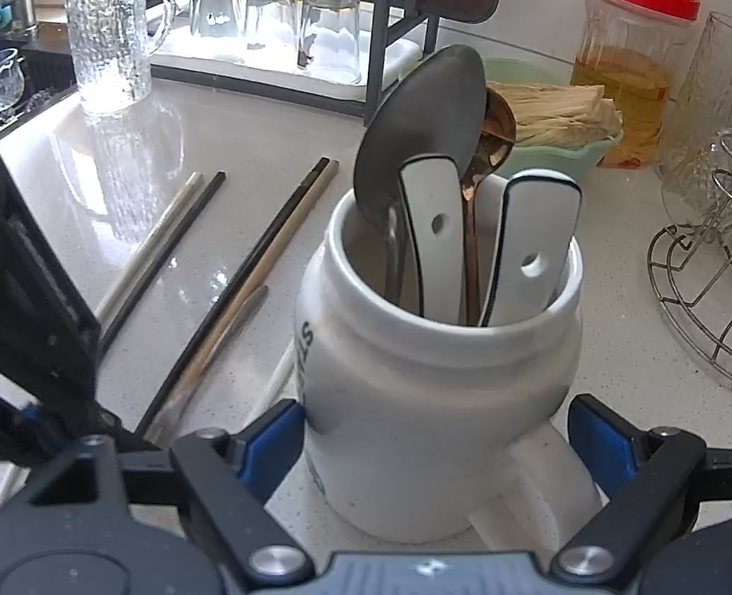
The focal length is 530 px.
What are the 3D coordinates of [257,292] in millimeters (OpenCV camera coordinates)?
(-61, -3, 288)

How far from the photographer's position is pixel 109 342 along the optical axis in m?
0.257

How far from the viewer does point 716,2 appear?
0.343 m

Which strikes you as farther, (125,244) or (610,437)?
(125,244)

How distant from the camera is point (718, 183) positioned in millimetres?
276

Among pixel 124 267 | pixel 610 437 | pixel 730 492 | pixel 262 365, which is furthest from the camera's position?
pixel 124 267

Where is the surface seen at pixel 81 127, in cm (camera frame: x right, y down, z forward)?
(-26.6, -15.1, 41.6)

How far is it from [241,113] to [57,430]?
1.112 ft

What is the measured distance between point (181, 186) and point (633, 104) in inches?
14.22

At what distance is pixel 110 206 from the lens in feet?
1.104

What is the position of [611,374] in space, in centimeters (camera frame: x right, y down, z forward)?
(13.1, 4.2, 25.9)

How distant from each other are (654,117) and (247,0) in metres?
0.388

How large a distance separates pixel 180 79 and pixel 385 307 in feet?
1.524

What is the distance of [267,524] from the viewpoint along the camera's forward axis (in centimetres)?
6.7

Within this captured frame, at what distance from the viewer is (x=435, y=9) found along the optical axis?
0.410 meters

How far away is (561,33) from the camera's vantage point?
444 mm

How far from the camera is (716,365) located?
0.852ft

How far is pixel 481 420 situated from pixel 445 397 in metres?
0.011

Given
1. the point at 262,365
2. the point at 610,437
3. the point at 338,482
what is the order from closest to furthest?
the point at 610,437 < the point at 338,482 < the point at 262,365

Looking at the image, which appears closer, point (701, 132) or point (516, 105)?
point (516, 105)

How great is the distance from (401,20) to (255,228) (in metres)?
0.229

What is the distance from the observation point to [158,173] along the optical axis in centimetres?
36.5

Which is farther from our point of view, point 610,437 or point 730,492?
point 610,437
